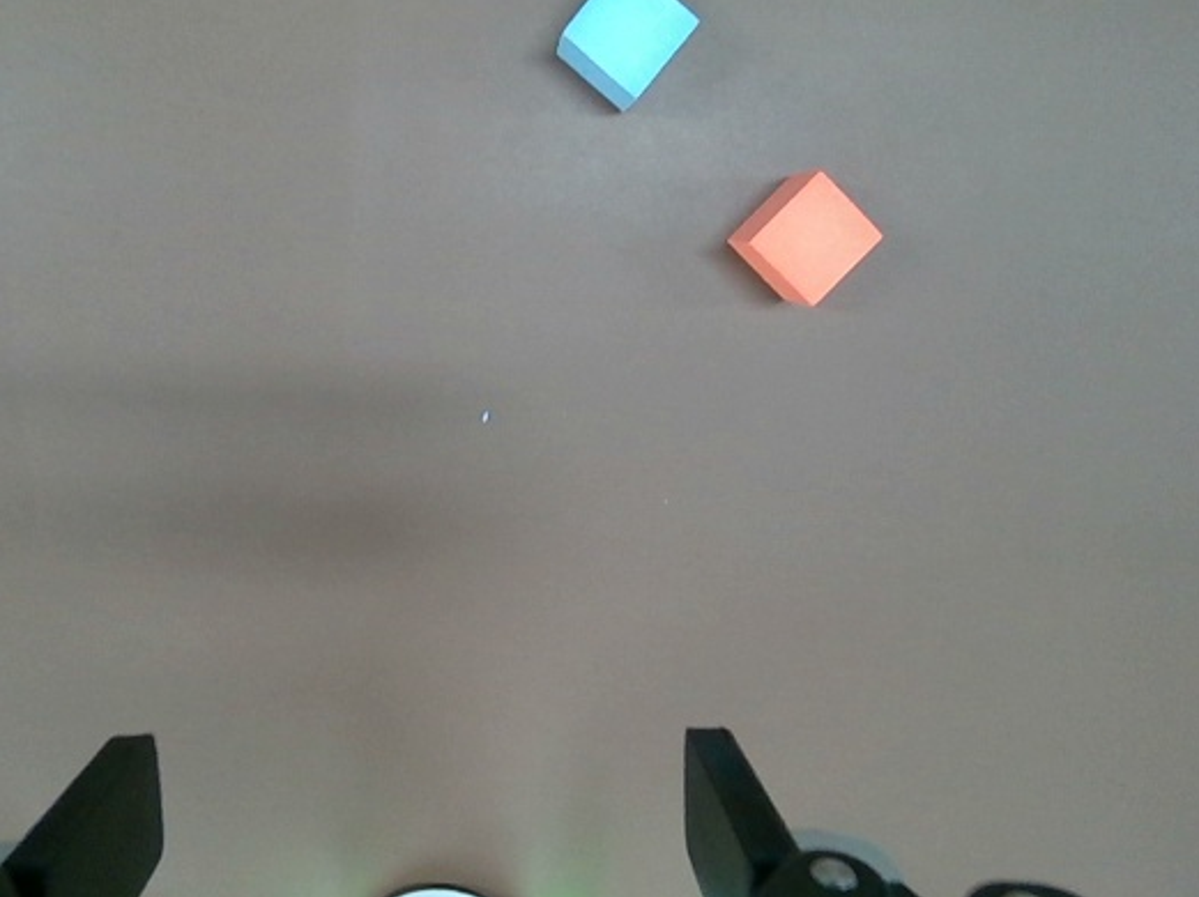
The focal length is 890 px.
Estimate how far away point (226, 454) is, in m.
0.65
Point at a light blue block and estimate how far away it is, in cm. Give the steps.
Position in the image: (631, 26)
Edges: (587, 2), (664, 65)
Span in pixels = √((664 − 587)² + (65 − 2)²) = 99 px
Real span ≈ 5.9 cm
Depth = focal length × real span / span in pixels = 890 × 5.9 / 99 = 53.0 cm
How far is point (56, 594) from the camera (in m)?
0.68
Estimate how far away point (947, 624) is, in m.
0.67
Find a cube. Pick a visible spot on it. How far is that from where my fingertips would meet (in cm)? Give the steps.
Where the fingertips would meet: pixel (422, 746), depth ≈ 16.4 cm
Cube: pixel (806, 235), depth ≈ 55.6 cm
Ahead = object depth − fingertip depth = 55.6 − 16.4 = 39.2 cm
Right of the fingertips ≈ 21.4 cm
Down from the fingertips ≈ -17.7 cm
Total distance = √(ahead² + right² + down²) = √(39.2² + 21.4² + (-17.7)²) = 48.0 cm
